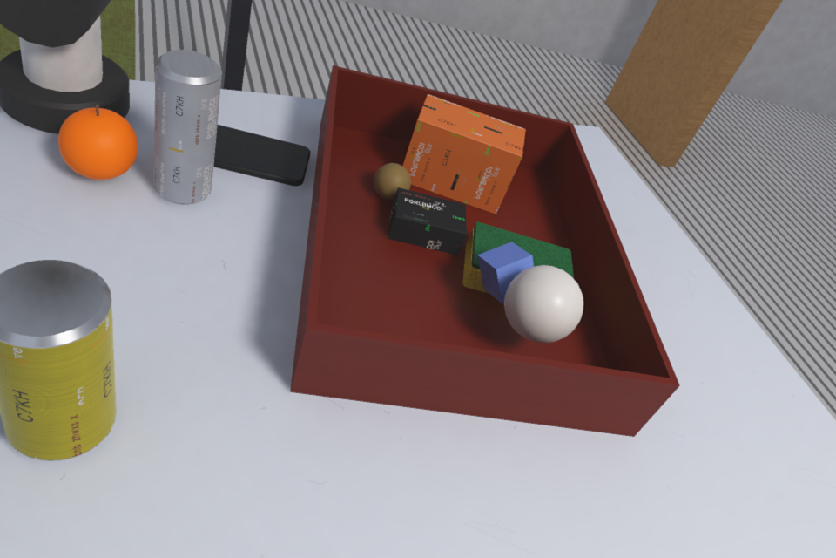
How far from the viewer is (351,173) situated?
739mm

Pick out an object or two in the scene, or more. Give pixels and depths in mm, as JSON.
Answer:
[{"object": "phone", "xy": [260, 156], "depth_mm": 705}, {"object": "ball", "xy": [391, 180], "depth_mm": 694}]

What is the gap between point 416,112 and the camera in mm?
792

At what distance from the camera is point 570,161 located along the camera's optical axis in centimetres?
79.1

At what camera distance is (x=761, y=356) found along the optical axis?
28.15 inches

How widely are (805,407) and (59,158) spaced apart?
77.5 centimetres

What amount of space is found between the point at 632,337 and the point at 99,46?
0.579 meters

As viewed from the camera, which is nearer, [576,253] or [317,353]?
[317,353]

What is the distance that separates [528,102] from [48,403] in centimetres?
270.1

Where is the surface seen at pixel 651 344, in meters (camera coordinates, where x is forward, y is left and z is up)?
(0.567, -0.200, -0.056)

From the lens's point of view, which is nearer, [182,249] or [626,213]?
[182,249]

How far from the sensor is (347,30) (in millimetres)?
2862

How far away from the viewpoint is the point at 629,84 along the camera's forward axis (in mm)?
2936

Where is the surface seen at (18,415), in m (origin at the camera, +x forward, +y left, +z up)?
(0.389, 0.234, -0.080)

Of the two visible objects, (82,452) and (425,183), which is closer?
(82,452)

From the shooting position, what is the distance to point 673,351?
0.679 metres

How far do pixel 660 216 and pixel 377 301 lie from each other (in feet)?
1.483

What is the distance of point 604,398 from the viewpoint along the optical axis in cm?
53.8
